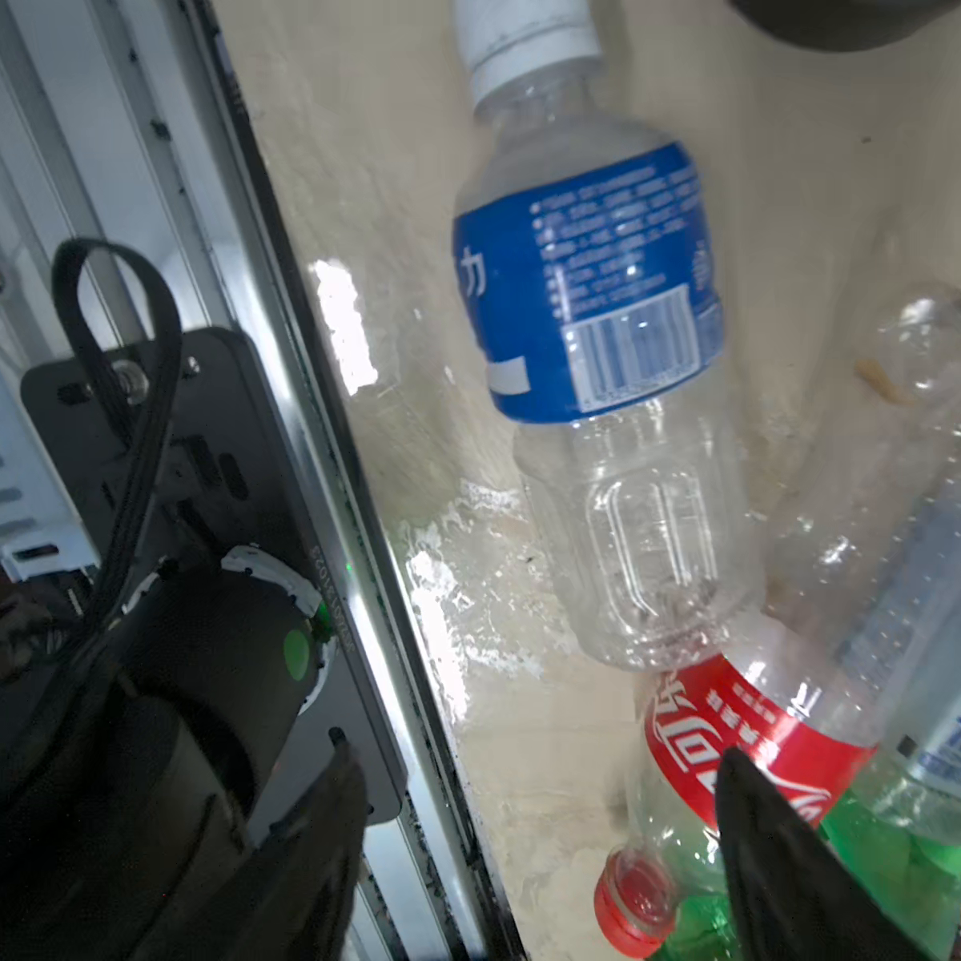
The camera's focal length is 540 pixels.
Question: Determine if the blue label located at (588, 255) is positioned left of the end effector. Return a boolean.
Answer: False

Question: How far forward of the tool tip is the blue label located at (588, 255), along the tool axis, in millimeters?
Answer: Estimated 54 mm.

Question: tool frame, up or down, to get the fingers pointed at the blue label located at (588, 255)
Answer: You'd move up.

